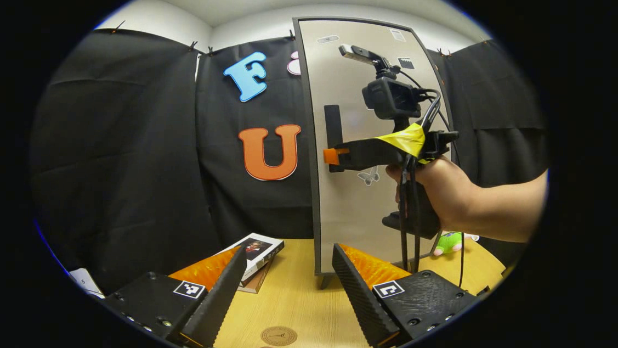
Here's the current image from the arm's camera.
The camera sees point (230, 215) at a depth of 34.2 inches.
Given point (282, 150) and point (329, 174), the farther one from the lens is point (282, 150).
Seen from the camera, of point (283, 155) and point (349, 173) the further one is point (283, 155).
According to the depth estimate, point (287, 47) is 29.7 inches from the camera.
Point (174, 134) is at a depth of 25.4 inches.
